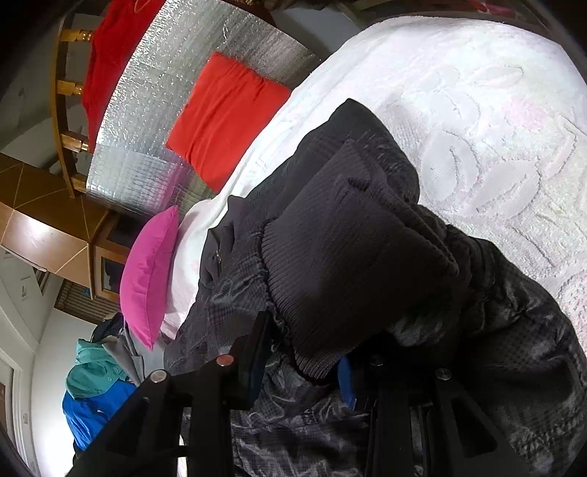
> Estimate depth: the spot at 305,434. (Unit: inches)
4.6 inches.
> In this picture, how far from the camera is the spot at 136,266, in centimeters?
48.9 centimeters.
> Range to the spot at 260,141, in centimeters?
45.6 centimeters.
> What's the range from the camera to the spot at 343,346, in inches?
3.3 inches.
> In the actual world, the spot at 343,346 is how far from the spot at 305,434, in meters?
0.088 meters.
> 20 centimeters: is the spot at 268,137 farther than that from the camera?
Yes.
